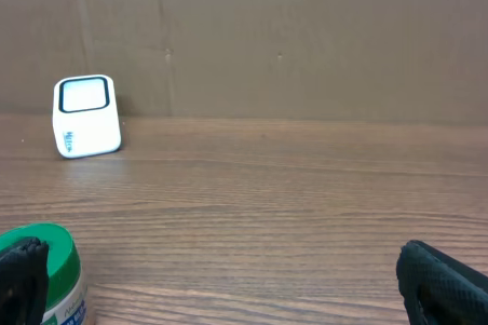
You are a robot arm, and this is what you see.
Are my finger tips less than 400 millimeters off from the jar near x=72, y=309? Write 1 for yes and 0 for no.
1
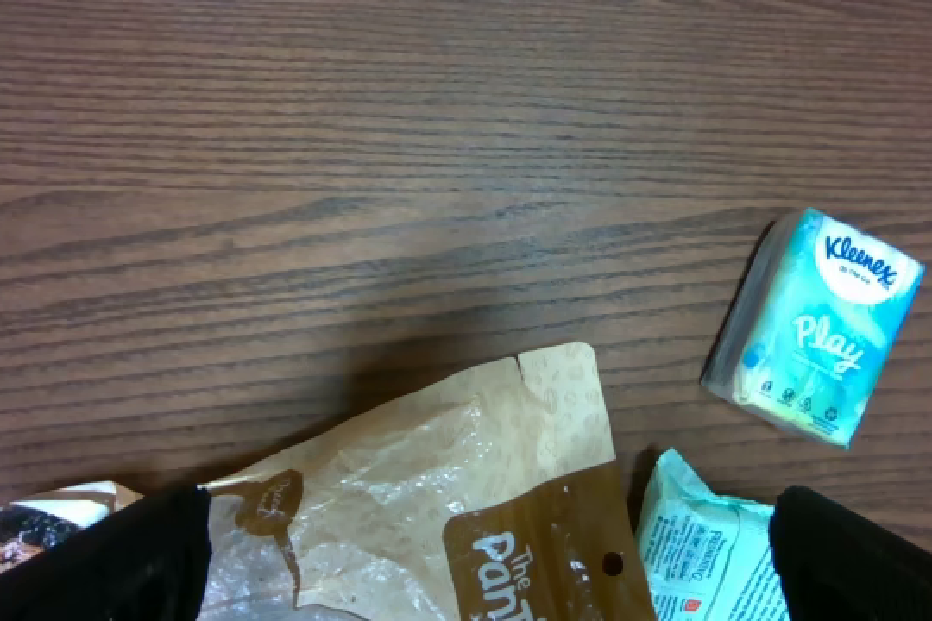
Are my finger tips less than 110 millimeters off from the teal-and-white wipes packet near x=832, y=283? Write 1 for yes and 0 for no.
0
